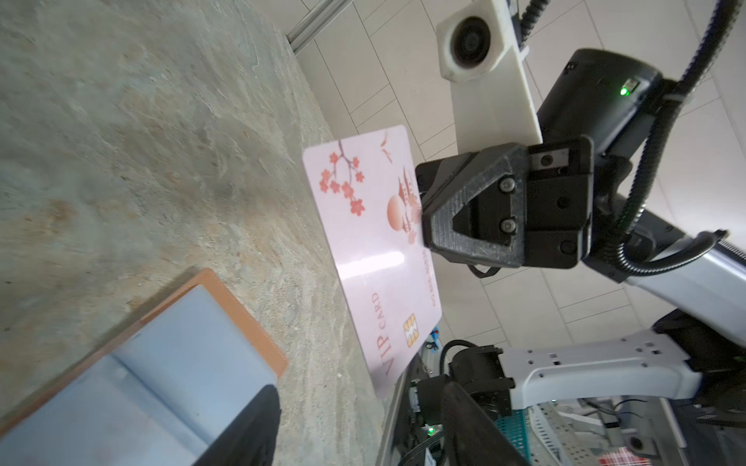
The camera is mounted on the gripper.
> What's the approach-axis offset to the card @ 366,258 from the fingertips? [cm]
1.9 centimeters
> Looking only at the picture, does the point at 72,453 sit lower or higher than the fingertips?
lower
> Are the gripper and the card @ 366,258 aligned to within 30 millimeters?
no
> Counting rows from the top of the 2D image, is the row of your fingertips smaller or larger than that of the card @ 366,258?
larger
